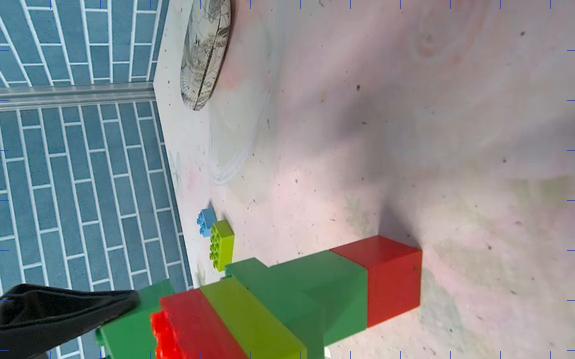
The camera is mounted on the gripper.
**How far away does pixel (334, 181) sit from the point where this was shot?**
About 24.7 cm

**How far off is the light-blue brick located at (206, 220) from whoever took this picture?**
About 49.9 cm

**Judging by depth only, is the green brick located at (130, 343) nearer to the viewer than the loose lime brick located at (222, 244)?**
Yes

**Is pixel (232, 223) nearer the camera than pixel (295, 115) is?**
No

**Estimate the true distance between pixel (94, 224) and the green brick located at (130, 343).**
About 68.2 cm

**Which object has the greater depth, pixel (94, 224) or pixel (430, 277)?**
Pixel (94, 224)

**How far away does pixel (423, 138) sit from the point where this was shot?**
About 18.2 cm

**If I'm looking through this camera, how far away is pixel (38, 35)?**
About 56.5 cm

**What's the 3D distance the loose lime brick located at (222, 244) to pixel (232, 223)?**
About 3.0 cm

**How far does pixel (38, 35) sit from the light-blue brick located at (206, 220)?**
About 45.1 cm

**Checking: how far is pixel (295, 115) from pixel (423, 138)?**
About 11.9 cm

